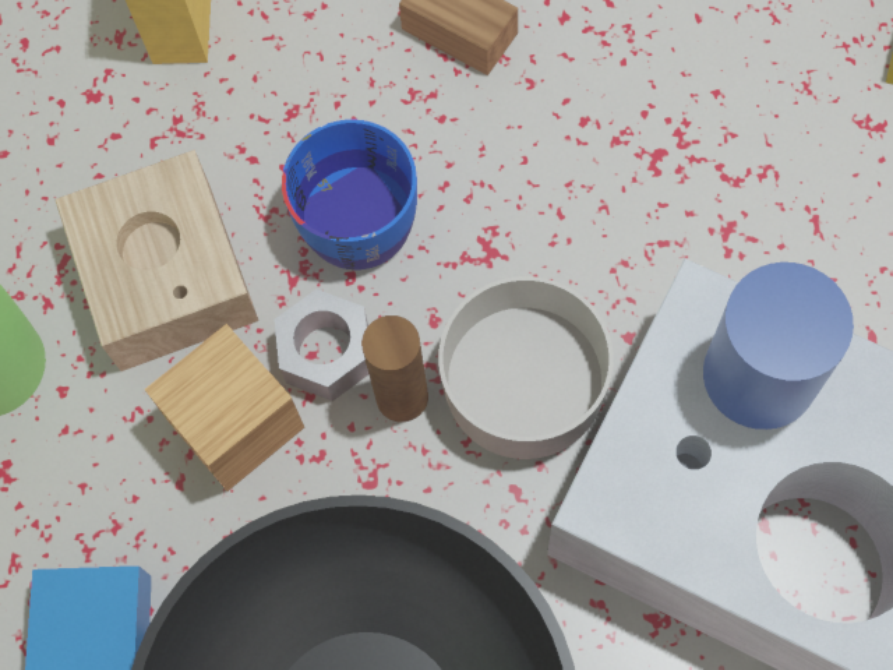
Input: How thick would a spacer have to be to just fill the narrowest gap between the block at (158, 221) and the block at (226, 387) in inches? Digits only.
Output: 0.5
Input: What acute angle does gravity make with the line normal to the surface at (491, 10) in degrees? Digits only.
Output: 0
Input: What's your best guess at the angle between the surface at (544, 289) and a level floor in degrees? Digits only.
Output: 88
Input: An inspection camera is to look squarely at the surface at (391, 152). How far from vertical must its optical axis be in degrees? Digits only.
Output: 86
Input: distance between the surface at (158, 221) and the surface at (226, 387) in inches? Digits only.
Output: 3.0
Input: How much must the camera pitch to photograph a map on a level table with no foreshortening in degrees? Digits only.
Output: 20
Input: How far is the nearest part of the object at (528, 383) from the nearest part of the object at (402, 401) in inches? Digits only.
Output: 0.2
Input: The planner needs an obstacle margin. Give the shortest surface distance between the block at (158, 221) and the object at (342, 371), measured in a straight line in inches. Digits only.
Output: 0.4
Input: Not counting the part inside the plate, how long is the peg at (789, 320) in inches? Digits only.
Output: 1.9
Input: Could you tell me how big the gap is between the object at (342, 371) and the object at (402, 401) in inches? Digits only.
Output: 0.2
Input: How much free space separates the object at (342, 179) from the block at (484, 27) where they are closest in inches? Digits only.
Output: 2.1
